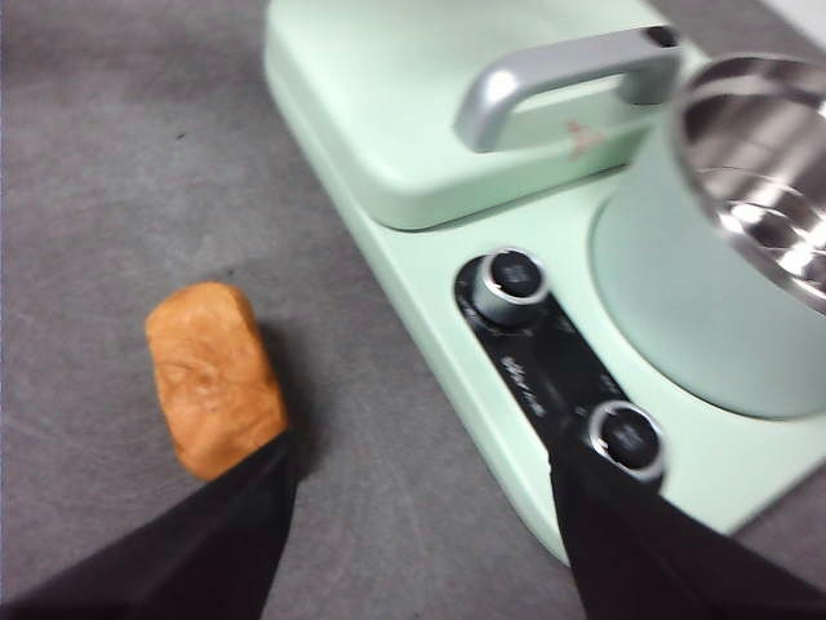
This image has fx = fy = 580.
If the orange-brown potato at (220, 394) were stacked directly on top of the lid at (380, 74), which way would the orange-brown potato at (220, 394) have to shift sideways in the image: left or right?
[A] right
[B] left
[A]
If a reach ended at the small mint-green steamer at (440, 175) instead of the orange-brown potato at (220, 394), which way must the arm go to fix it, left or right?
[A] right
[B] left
[B]
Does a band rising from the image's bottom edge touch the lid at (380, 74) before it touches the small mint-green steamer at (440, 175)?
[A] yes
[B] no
[B]
